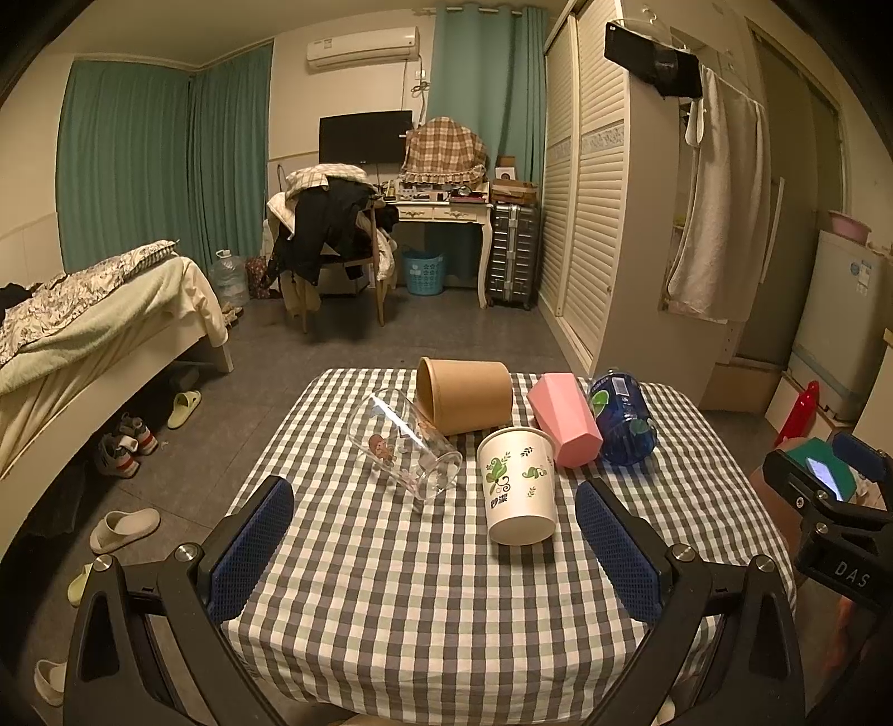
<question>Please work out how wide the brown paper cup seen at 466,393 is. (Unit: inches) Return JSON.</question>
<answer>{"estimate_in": 3.0}</answer>
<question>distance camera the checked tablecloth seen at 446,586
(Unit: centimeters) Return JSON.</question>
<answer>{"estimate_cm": 22.6}</answer>
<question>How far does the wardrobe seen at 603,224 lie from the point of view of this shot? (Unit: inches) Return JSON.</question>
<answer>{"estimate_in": 48.2}</answer>
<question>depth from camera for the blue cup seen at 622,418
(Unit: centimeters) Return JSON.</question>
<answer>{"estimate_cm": 31.0}</answer>
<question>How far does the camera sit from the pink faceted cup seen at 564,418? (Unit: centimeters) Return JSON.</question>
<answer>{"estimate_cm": 32.9}</answer>
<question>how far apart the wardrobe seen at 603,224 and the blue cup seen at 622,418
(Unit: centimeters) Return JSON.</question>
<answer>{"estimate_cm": 127.6}</answer>
